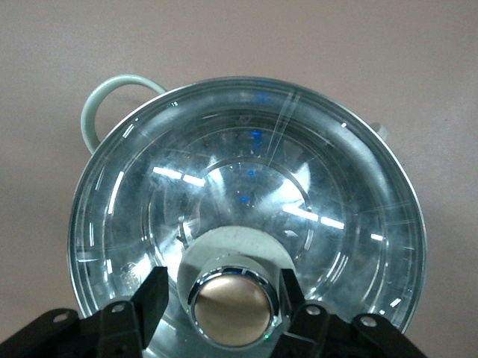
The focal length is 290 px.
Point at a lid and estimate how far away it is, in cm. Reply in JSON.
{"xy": [261, 154], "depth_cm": 21.3}
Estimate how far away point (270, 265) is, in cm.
15.4
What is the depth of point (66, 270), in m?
0.351
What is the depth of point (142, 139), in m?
0.195
